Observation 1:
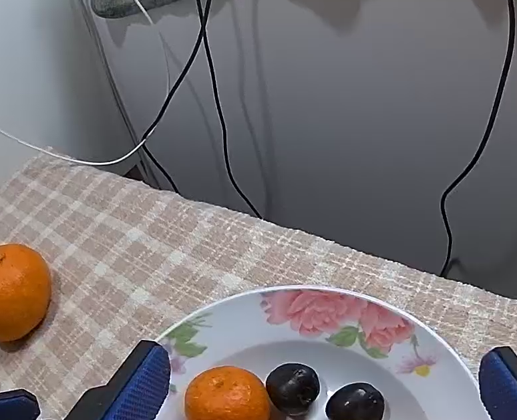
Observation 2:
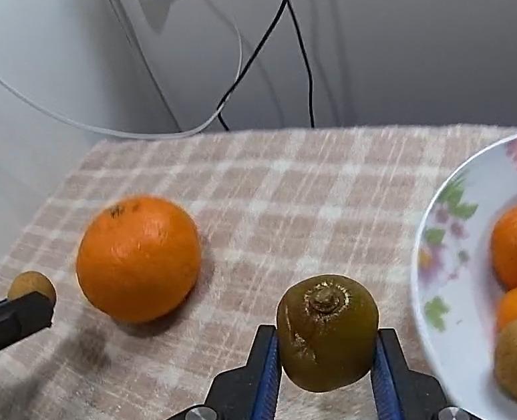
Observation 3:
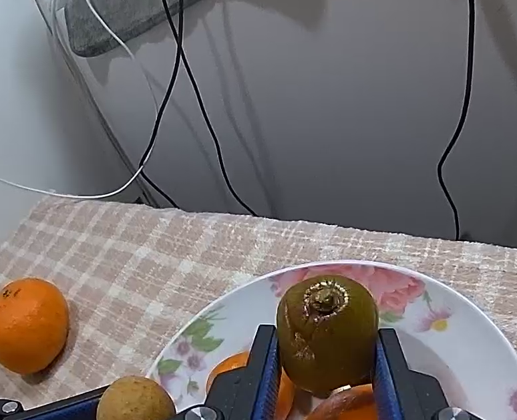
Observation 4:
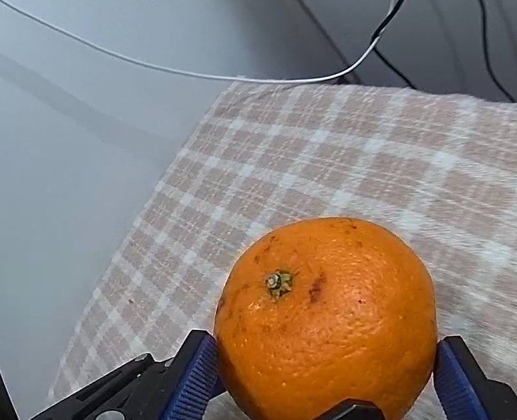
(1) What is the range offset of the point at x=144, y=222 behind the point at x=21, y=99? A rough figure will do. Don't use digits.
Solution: seven centimetres
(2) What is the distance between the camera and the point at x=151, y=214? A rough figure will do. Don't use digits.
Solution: thirty-seven centimetres
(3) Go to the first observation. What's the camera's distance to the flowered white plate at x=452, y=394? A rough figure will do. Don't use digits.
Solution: fifteen centimetres
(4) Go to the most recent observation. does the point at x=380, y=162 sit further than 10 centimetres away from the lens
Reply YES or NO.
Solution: YES
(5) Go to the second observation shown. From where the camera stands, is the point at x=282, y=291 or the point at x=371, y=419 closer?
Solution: the point at x=371, y=419
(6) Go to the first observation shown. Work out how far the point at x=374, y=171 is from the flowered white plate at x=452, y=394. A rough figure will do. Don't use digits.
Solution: twenty-eight centimetres
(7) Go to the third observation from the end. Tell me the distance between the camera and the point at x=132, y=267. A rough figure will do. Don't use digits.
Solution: twenty centimetres
